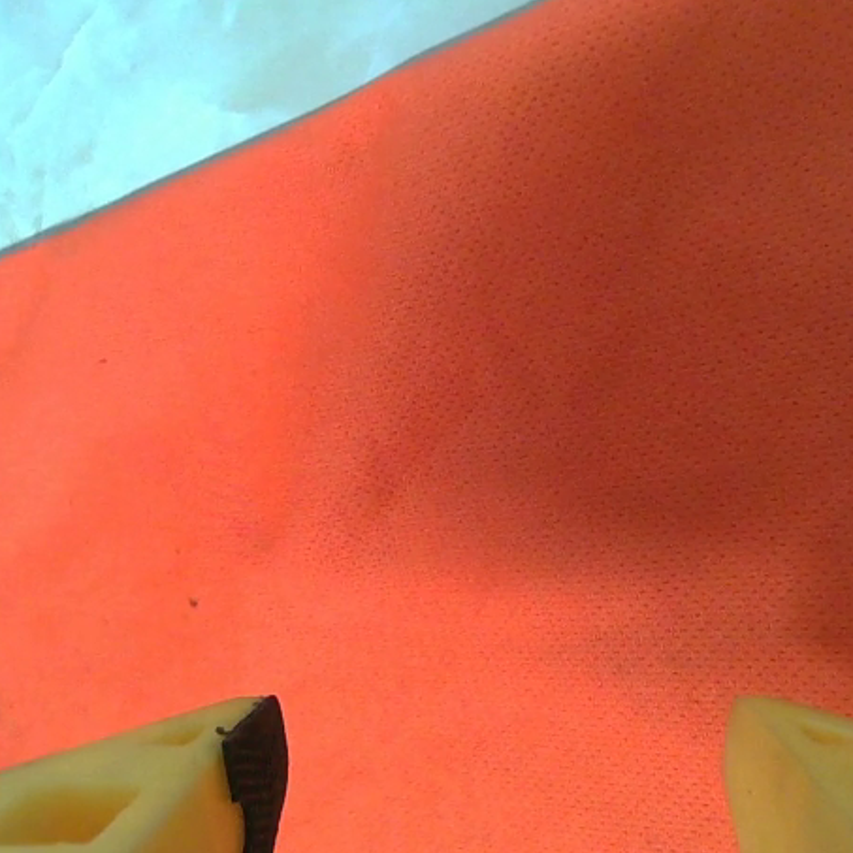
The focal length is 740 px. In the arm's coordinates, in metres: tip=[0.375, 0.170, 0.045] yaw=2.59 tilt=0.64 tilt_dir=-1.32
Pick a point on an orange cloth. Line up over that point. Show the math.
Orange cloth: pixel (626, 371)
Going straight down, the gripper lands at: (599, 662)
Offset right in the picture ≈ 0.006 m
Offset up in the picture ≈ 0.048 m
Picture right, in the arm's axes = (cos(yaw), sin(yaw)) = (cos(2.59), sin(2.59)) = (-0.852, 0.524)
Picture up, in the arm's axes = (-sin(yaw), cos(yaw)) = (-0.524, -0.852)
Move = offset right · picture right + offset up · picture up = 0.006 · (-0.852, 0.524) + 0.048 · (-0.524, -0.852) = (-0.030, -0.038) m
Target = tip + move = (0.375, 0.170) + (-0.030, -0.038) = (0.345, 0.132) m
Length of the move = √((-0.030)² + (-0.038)²) = 0.048 m
Already lined up (within 0.02 m)? 0.048 ≥ 0.02, so no
